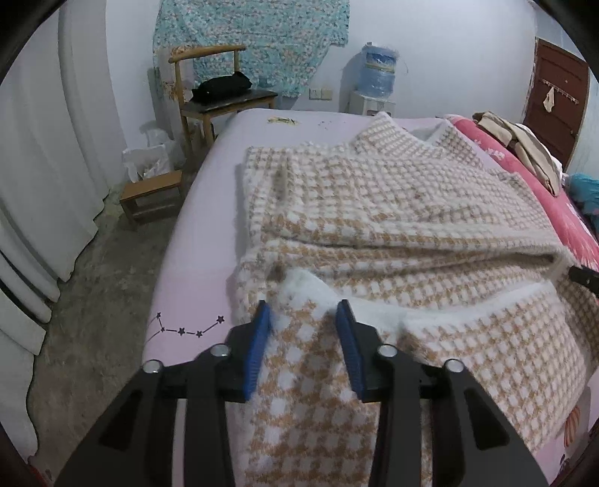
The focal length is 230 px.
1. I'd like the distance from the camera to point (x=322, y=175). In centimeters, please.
About 19.4 centimeters
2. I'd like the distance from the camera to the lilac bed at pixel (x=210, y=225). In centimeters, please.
About 19.6 centimeters
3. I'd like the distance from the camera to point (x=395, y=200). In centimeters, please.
About 18.8 centimeters
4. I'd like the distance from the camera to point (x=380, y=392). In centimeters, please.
About 6.1 centimeters
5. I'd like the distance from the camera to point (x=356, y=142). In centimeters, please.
About 28.1 centimeters
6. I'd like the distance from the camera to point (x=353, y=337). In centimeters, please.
About 8.5 centimeters
